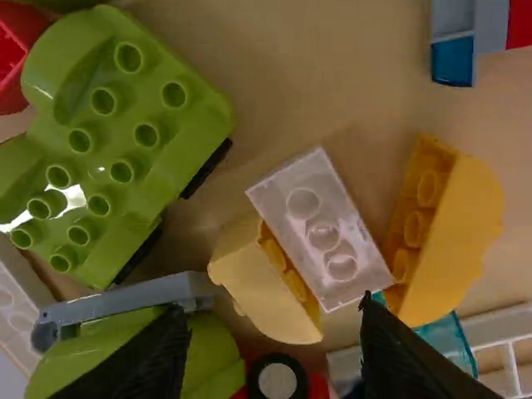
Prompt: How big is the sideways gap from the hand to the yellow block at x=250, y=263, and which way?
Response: 0.8 cm to the left

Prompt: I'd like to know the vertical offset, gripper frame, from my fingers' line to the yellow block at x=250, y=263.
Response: 0.6 cm up

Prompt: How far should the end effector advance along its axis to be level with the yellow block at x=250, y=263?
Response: 1.9 cm

